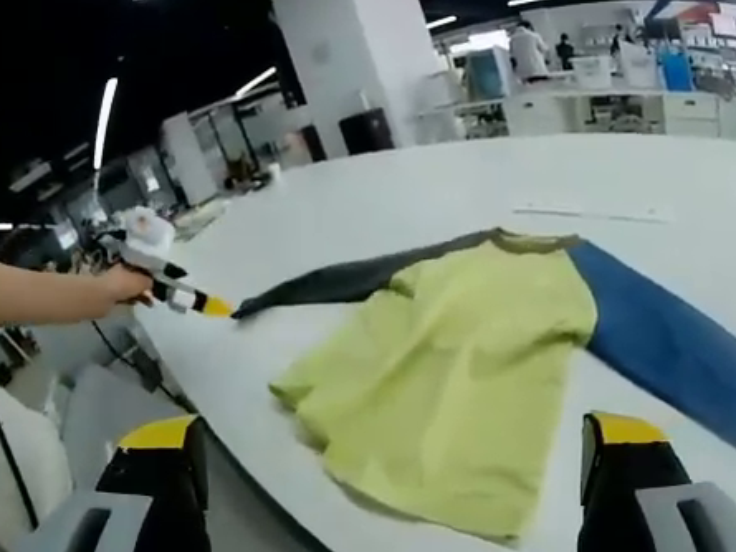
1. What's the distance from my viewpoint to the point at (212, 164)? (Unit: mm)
7794mm
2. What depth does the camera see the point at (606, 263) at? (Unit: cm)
36.8cm
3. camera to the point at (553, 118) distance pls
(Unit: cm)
197.6cm
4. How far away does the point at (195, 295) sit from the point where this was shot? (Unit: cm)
45.1cm
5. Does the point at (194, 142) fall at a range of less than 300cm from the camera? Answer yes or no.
no
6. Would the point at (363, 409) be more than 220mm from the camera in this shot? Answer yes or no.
yes
